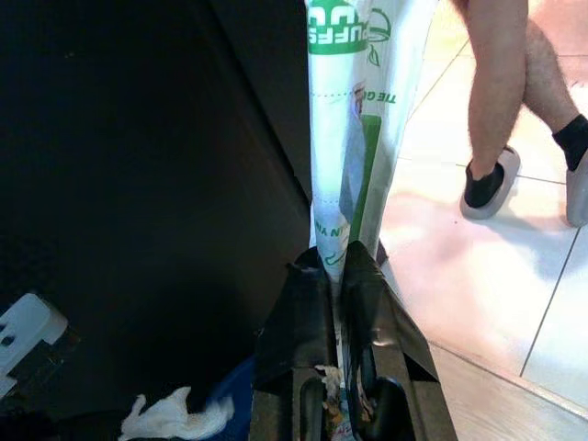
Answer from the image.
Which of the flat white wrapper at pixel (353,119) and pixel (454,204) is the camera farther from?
Pixel (454,204)
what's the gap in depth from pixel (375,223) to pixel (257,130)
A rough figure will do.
~423 mm
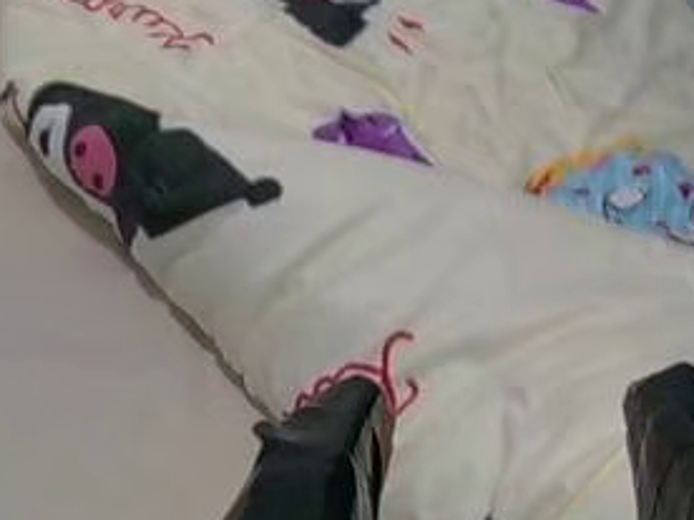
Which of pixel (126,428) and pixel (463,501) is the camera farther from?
Pixel (126,428)
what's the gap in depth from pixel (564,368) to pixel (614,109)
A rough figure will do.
~338 mm
